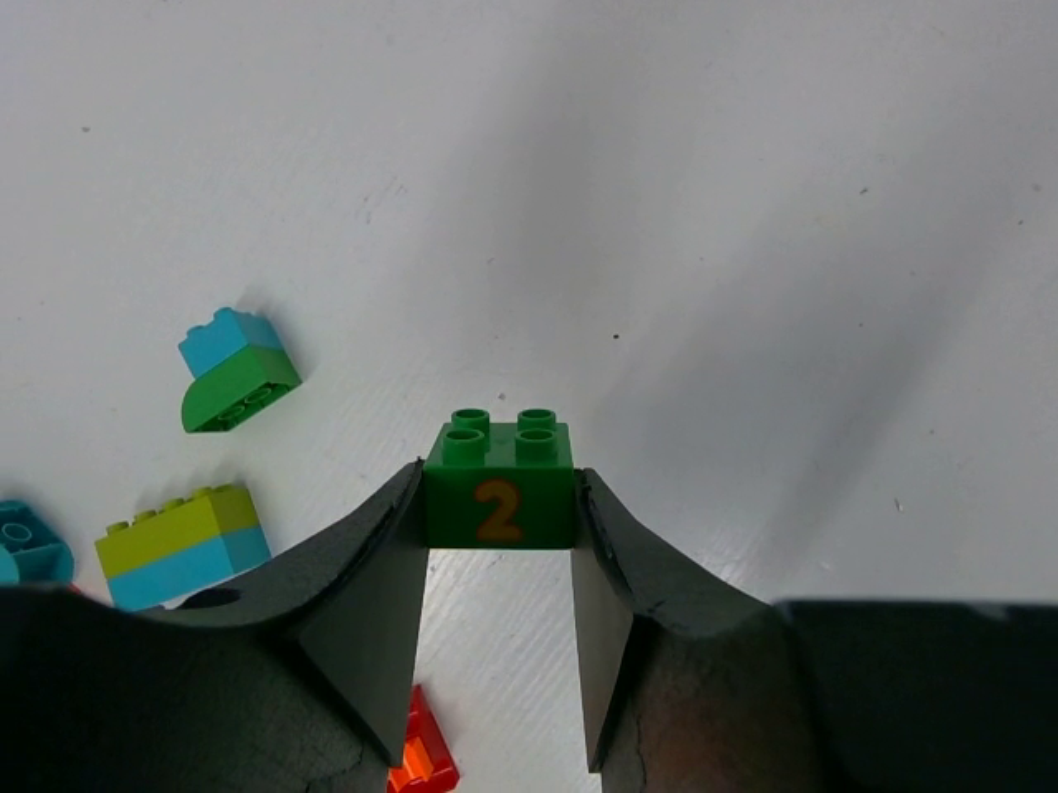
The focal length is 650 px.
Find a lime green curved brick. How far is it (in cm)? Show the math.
Pixel: (240, 387)
Edge pixels: (183, 424), (286, 356)
Apparent size = √((286 - 183)² + (424 - 356)²) = 123 px
Actual size ≈ 5.5 cm
Distance = focal length · actual size / apparent size = 650 · 5.5 / 123 = 29.1 cm
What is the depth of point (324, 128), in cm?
32.1
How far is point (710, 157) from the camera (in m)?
0.291
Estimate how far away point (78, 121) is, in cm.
34.4
